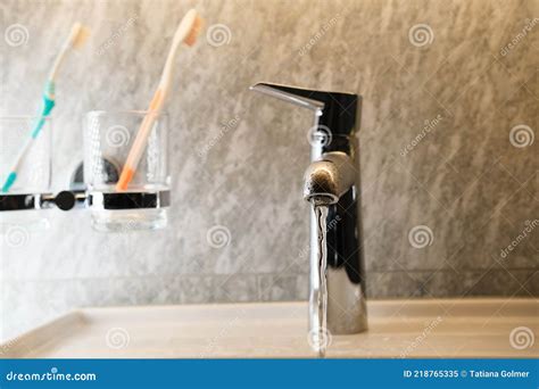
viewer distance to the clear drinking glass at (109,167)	33.1 inches
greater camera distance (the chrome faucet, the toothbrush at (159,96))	the toothbrush
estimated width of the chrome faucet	1.6 inches
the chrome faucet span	7.4 inches
